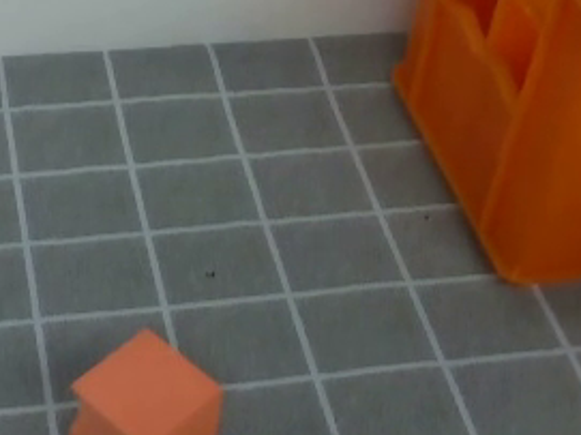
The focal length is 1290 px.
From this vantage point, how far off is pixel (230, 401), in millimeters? 477mm.
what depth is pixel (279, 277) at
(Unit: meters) Close to 0.524m.
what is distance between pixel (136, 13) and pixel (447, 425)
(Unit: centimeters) Somewhere around 24.6cm.
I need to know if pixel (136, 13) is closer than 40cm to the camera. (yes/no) No
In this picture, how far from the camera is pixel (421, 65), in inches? Pixel (421, 65) sits about 23.1in away.
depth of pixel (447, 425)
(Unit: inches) Close to 19.0in.
